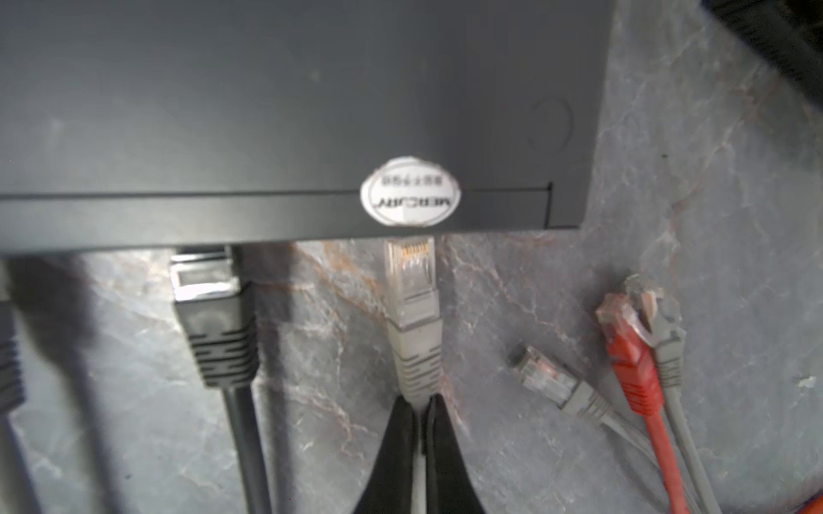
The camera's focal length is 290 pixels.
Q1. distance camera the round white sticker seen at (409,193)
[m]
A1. 0.057 meters

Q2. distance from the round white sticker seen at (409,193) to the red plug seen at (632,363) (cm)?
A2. 10.1 centimeters

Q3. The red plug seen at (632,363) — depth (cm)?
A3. 10.1 centimeters

